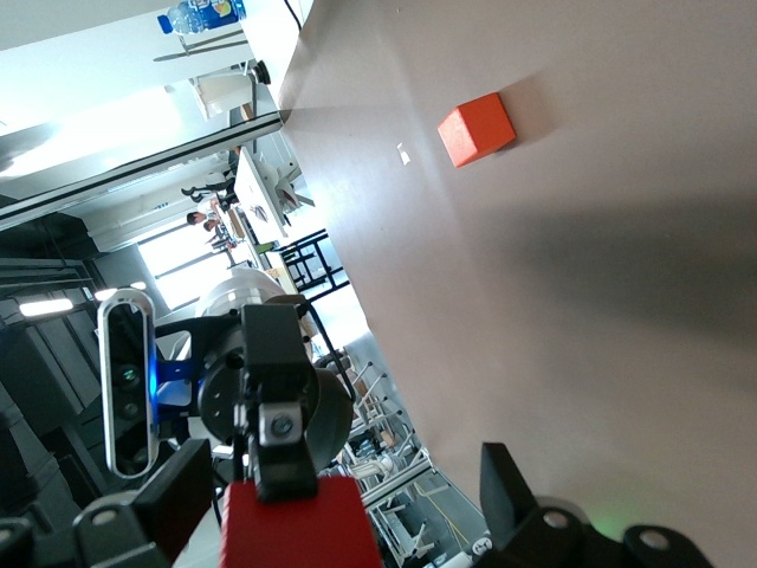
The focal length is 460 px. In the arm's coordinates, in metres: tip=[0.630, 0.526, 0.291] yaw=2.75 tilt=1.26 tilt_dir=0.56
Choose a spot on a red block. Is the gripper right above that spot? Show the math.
Red block: at (296, 530)
Going straight down, the gripper lands at: (351, 452)
Error right in the image ≈ 0.015 m (measured in the arm's xy plane; from this camera angle, the point appears left of the landing spot)
Error up in the image ≈ 0.015 m (measured in the arm's xy plane; from this camera angle, the point appears below the landing spot)
Image right, in the arm's axes = (cos(yaw), sin(yaw)) = (cos(2.75), sin(2.75)) = (-0.924, 0.382)
Image up, in the arm's axes = (-sin(yaw), cos(yaw)) = (-0.382, -0.924)
Move = error right × image right + error up × image up = 0.015 × (-0.924, 0.382) + 0.015 × (-0.382, -0.924) = (-0.020, -0.008) m
Target = tip + move = (0.630, 0.526) + (-0.020, -0.008) = (0.610, 0.518) m
Distance to move = √((-0.020)² + (-0.008)²) = 0.022 m
Lined up (within 0.02 m)? 0.022 ≥ 0.02, so no
